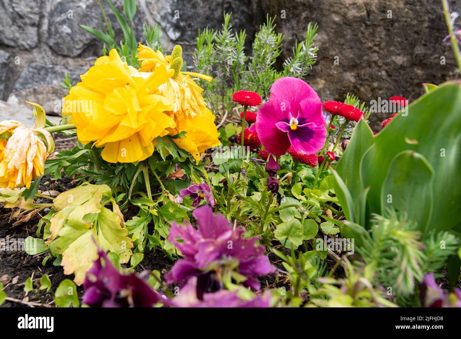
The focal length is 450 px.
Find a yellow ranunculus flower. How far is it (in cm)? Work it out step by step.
Pixel: (183, 101)
Edge pixels: (139, 43), (207, 148)
Apparent size = √((207 − 139)² + (148 − 43)²) = 125 px
Real size ≈ 10.8 cm
Distance from the camera = focal length × real size / apparent size = 450 × 10.8 / 125 = 38.9 cm
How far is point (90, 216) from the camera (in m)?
0.36
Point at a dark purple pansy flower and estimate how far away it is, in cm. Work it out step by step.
Pixel: (215, 253)
Edge pixels: (168, 240), (273, 267)
Apparent size = √((273 − 168)² + (267 − 240)²) = 108 px
Real size ≈ 6.4 cm
Distance from the camera = focal length × real size / apparent size = 450 × 6.4 / 108 = 26.7 cm
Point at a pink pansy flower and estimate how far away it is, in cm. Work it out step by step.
Pixel: (291, 118)
Edge pixels: (288, 76), (296, 151)
Apparent size = √((296 − 288)² + (151 − 76)²) = 75 px
Real size ≈ 5.9 cm
Distance from the camera = focal length × real size / apparent size = 450 × 5.9 / 75 = 35.4 cm
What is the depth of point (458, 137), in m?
0.29
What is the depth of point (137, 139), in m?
0.36
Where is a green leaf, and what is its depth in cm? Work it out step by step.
Pixel: (354, 168)
Edge pixels: (350, 220), (361, 119)
Apparent size = √((361 − 350)² + (220 − 119)²) = 102 px
Real size ≈ 7.5 cm
Distance from the camera = focal length × real size / apparent size = 450 × 7.5 / 102 = 33.1 cm
